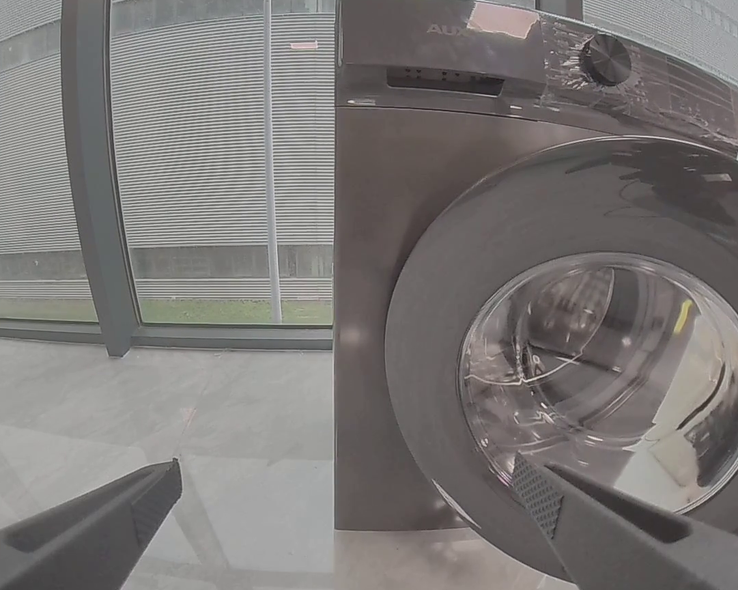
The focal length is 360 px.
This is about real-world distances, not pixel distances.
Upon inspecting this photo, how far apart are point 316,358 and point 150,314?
25.72 inches

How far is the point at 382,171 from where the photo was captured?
0.350 meters

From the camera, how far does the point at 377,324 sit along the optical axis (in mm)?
419

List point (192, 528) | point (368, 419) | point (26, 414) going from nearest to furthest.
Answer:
point (368, 419), point (192, 528), point (26, 414)

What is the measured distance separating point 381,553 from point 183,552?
367 millimetres

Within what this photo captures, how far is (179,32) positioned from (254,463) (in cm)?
123.1

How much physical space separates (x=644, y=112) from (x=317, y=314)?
106.8 cm

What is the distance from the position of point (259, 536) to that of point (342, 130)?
0.691 metres

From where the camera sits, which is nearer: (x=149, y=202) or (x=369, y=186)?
(x=369, y=186)

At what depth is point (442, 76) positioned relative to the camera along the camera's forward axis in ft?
1.011

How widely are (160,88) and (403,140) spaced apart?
3.276 feet

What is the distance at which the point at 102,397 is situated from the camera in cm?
86.2

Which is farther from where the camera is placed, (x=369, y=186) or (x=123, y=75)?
(x=123, y=75)

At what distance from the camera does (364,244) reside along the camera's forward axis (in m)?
0.381

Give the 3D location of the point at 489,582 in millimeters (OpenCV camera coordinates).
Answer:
(221, 507, 513)

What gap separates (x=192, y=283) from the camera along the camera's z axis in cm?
115.2

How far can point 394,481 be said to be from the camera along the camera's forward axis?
533 millimetres

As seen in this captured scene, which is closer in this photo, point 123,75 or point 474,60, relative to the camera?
point 474,60

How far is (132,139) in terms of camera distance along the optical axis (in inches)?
36.99

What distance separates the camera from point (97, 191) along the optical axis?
35.56 inches

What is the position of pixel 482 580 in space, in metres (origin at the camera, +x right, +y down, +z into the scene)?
(0.210, 0.505, 0.517)

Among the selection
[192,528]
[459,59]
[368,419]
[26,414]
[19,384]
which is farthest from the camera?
[19,384]

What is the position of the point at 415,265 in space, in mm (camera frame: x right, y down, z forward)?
(46, -29, 354)
